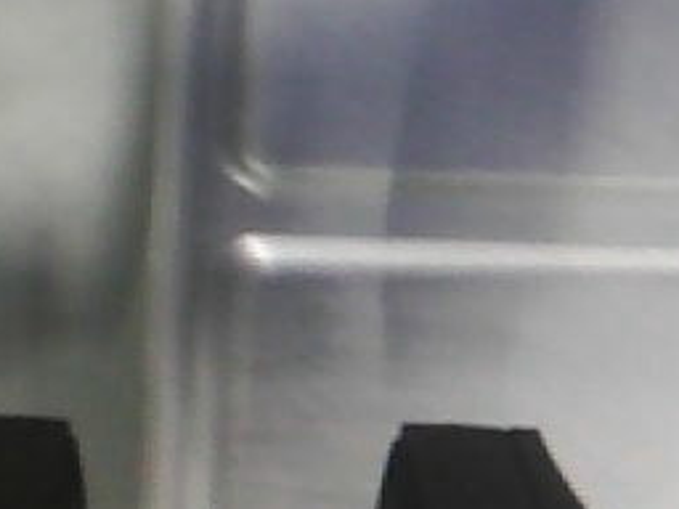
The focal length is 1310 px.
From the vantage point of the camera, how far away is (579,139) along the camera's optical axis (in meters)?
0.146

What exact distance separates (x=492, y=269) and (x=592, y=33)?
2.8 centimetres

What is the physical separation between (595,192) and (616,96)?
0.011 m

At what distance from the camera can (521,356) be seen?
0.490 ft

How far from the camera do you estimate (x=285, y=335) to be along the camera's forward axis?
0.144m

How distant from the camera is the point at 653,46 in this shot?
145mm

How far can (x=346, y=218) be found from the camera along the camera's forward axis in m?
0.143

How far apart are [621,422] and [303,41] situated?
5.7 cm

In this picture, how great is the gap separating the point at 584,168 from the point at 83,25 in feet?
0.186

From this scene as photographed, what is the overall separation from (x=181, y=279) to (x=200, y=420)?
0.016 meters

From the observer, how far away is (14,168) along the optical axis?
13.8 centimetres

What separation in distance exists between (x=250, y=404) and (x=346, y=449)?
0.040 ft

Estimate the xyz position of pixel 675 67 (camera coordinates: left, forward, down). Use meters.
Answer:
(-0.036, 0.146, -0.020)

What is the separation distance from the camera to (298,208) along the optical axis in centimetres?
14.1

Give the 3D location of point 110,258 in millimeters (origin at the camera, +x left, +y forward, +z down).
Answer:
(25, 141, 0)

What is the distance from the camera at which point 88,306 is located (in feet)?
0.464

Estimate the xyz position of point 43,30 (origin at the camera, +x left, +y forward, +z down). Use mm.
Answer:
(31, 135, -24)

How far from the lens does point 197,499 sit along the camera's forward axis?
0.146 meters
